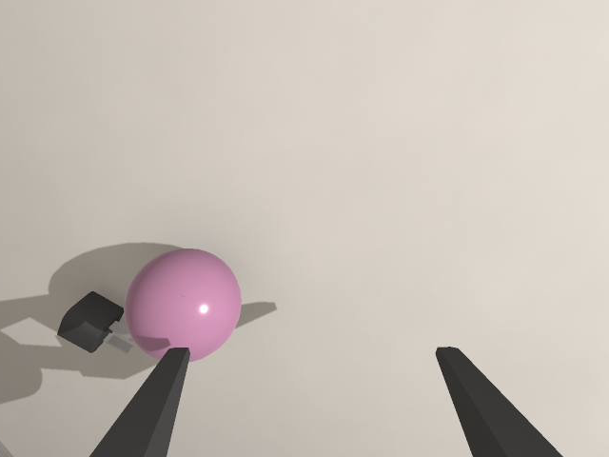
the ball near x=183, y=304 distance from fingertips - 6cm
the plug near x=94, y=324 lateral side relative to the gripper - left
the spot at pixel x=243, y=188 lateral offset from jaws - left 3cm
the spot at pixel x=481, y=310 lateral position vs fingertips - right 10cm
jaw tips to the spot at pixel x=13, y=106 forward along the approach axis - 9cm
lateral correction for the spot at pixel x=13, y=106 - left
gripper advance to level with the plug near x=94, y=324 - 5cm
